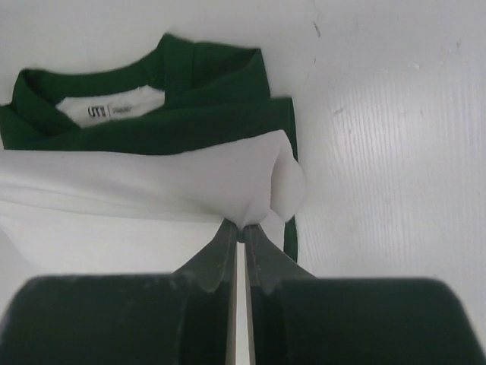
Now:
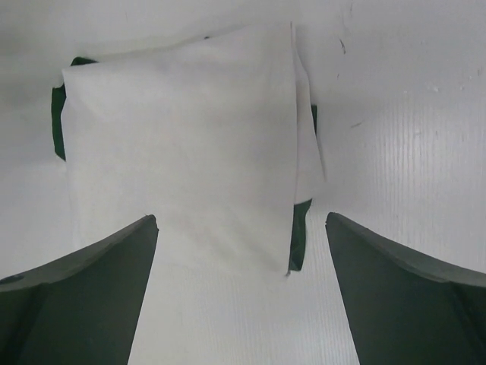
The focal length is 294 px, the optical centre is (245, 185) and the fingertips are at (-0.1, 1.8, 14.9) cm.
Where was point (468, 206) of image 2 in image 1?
[458, 182]
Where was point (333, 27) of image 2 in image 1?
[306, 10]
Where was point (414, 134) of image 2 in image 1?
[399, 115]
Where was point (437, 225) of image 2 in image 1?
[430, 205]
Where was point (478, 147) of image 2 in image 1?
[463, 121]
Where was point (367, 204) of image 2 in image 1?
[358, 193]
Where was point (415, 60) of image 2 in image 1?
[392, 37]
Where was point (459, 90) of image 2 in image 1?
[440, 65]
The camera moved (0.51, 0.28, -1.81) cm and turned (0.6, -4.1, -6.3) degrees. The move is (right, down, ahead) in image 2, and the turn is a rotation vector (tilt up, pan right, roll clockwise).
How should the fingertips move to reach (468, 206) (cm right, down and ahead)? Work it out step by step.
Same point in image 1: (458, 182)
Lens distortion: small
Without the rotation = (458, 182) rotated by (-0.6, 4.1, 6.3) degrees = (491, 211)
Parallax in x = 491 - 468 = 23 px
Pixels from centre = 491 - 245 = 246 px
Depth = (focal length * move right - pixels from centre * move ahead) / parallax = (294 * 0.51 - 246 * (-1.81)) / 23 = (149.94 - (-445.26)) / 23 = 595.2 / 23 = 25.9 cm
Right of the camera ≈ 19.9 cm
Down from the camera ≈ 1.9 cm
From the fingertips = (right, down, depth) - fingertips = (19.9, 1.9, 25.9) - (-0.1, 1.8, 14.9) = (20.0, 0.1, 11.0) cm
Is that point where the fingertips would close? no
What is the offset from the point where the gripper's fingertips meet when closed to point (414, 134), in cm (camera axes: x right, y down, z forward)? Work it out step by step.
Same point in image 1: (399, 115)
Lens distortion: small
Without the rotation = (399, 115) rotated by (-0.6, 4.1, 6.3) degrees = (433, 135)
Parallax in x = 433 - 414 = 19 px
Pixels from centre = 433 - 245 = 188 px
Depth = (focal length * move right - pixels from centre * move ahead) / parallax = (294 * 0.51 - 188 * (-1.81)) / 19 = (149.94 - (-340.28)) / 19 = 490.22 / 19 = 25.8 cm
Right of the camera ≈ 15.1 cm
Down from the camera ≈ -4.5 cm
From the fingertips = (right, down, depth) - fingertips = (15.1, -4.5, 25.8) - (-0.1, 1.8, 14.9) = (15.2, -6.3, 10.9) cm
Is that point where the fingertips would close? no
